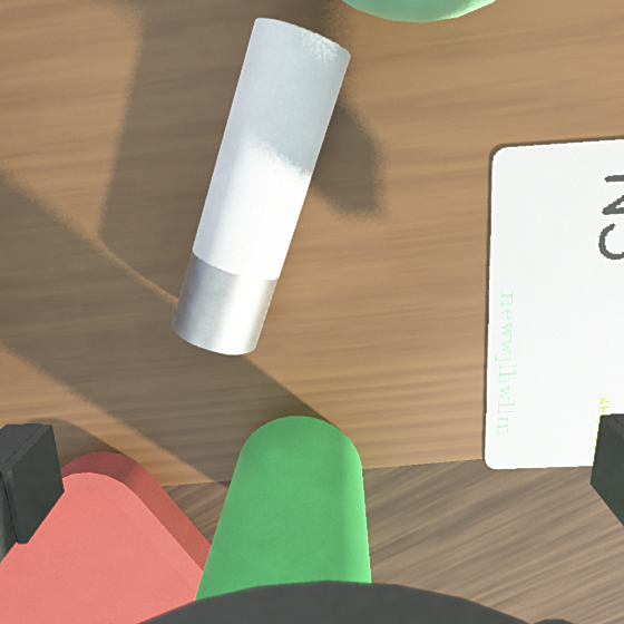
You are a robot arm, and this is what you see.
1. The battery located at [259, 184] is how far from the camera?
The battery located at [259, 184] lies at roughly 11.4 centimetres from the camera.
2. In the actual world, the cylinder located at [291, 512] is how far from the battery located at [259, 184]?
The Euclidean distance from the cylinder located at [291, 512] to the battery located at [259, 184] measures 6.7 centimetres.
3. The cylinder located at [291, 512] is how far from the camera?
Looking through the camera, the cylinder located at [291, 512] is about 11.1 centimetres away.
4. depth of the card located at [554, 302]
In this image, the depth of the card located at [554, 302] is roughly 13.9 centimetres.
